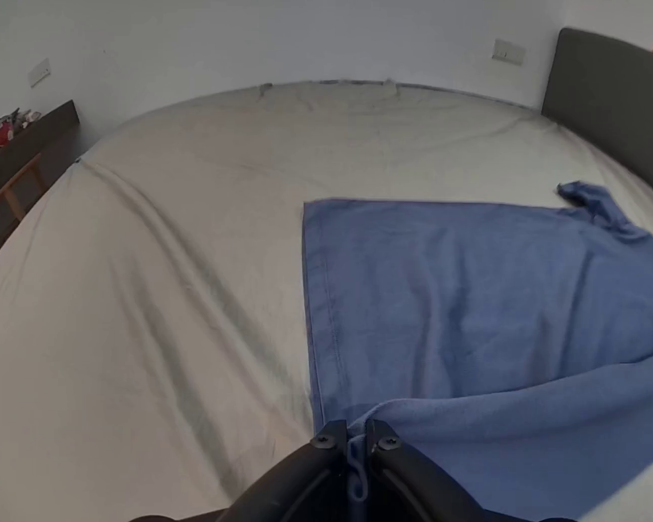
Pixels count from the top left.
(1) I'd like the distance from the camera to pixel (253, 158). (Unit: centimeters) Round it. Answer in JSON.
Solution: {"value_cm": 48}
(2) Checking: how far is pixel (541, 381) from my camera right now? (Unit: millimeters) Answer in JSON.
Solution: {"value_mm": 173}
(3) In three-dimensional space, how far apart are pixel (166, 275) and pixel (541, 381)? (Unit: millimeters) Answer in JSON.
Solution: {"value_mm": 377}
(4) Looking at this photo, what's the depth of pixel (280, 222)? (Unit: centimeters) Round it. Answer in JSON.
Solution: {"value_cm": 33}
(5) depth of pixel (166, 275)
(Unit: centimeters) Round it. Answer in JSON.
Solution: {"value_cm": 28}
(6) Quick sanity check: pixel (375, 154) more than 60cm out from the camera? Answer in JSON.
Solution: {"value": false}
